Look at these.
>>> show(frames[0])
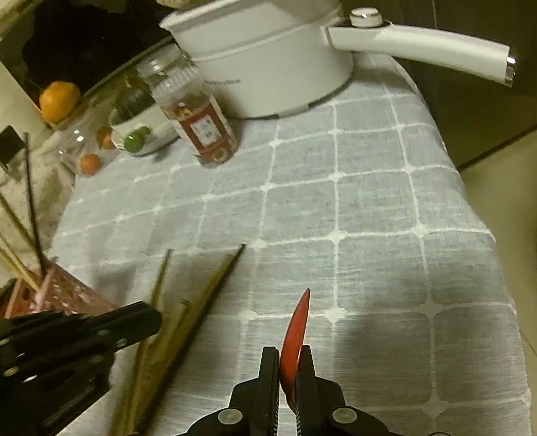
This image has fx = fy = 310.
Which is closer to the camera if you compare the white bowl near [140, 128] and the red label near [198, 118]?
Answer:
red label
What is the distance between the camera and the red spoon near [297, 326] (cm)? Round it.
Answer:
12
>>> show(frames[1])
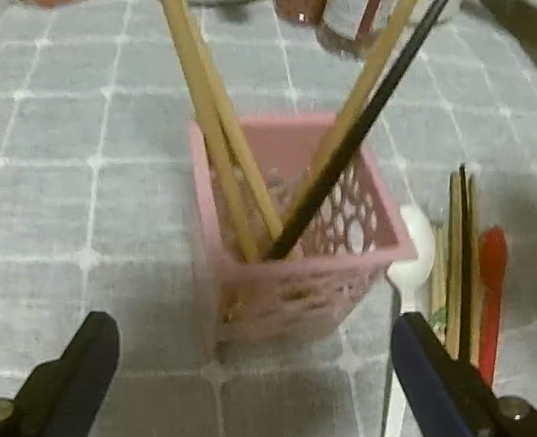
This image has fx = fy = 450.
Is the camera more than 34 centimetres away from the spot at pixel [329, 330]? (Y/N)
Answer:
N
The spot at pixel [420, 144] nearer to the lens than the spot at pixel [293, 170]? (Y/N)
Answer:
N
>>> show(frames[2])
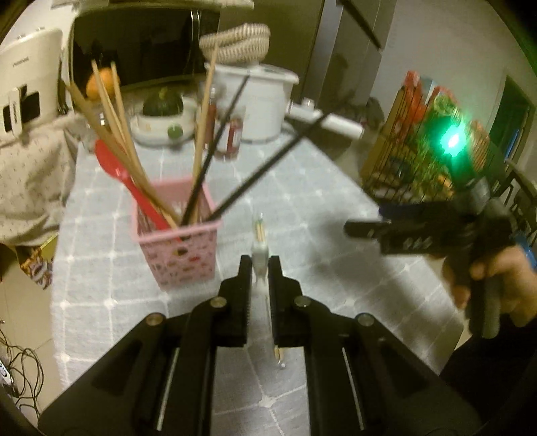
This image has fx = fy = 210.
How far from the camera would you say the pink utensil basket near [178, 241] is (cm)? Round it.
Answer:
16
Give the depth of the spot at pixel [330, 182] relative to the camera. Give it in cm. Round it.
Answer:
42
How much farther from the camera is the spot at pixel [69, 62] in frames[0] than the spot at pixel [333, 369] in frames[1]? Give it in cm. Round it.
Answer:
22
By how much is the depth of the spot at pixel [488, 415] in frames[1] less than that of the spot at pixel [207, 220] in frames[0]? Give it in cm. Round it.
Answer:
25
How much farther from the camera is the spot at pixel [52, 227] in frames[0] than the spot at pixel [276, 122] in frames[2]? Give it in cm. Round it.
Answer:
17
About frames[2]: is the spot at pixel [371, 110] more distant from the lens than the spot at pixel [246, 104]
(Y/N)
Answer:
Y
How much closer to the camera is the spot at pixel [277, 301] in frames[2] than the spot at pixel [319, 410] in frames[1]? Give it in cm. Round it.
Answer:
13
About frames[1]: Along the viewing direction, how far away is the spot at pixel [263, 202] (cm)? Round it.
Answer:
19
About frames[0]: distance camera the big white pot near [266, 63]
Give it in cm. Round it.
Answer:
33
